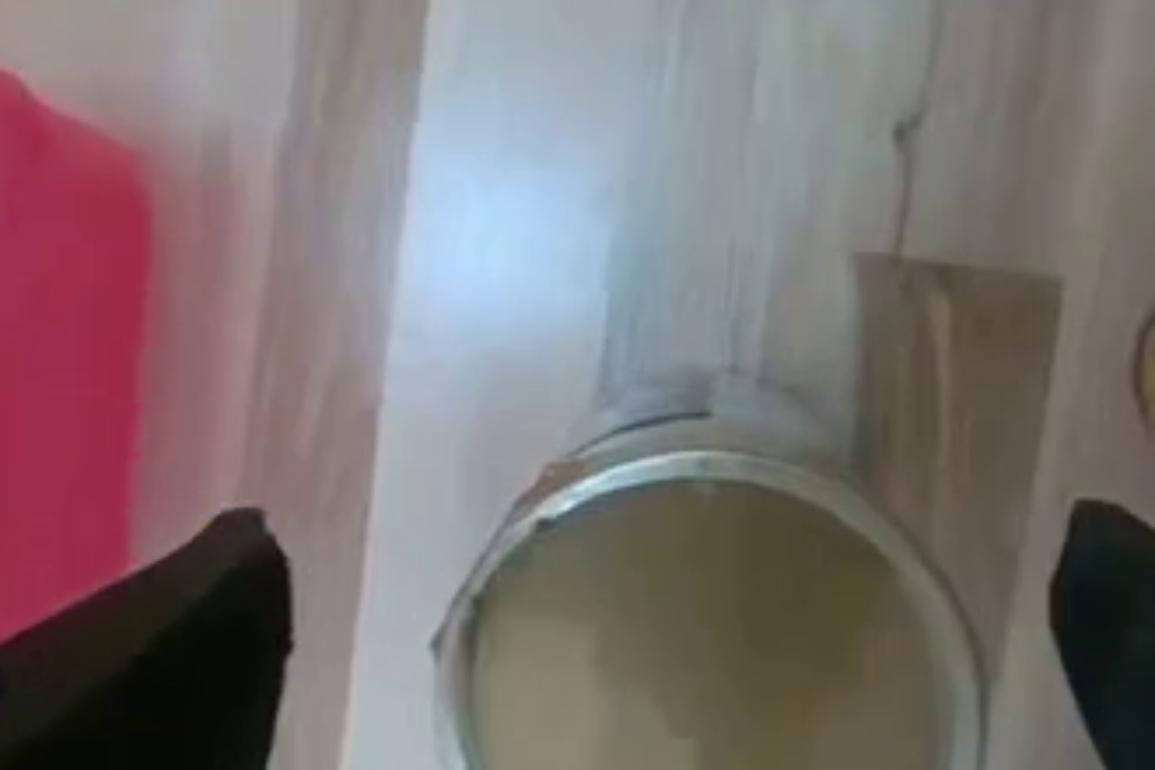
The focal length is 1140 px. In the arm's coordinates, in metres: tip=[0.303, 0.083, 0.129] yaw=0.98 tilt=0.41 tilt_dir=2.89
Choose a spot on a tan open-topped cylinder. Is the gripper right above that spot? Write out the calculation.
Tan open-topped cylinder: pixel (708, 698)
Spot straight below the gripper: (678, 555)
Error right in the picture: about 0.003 m
Error up in the picture: about -0.016 m
Picture right, in the arm's axes = (cos(yaw), sin(yaw)) = (cos(0.98), sin(0.98)) = (0.557, 0.830)
Picture up, in the arm's axes = (-sin(yaw), cos(yaw)) = (-0.830, 0.557)
Move = error right * picture right + error up * picture up = 0.003 * (0.557, 0.830) + (-0.016) * (-0.830, 0.557) = (0.015, -0.006) m
Goal = tip + move = (0.303, 0.083) + (0.015, -0.006) = (0.318, 0.077) m
Length of the move = sqrt(0.015^2 + (-0.006)^2) = 0.016 m
Lined up (within 0.02 m)? 0.016 < 0.02, so yes
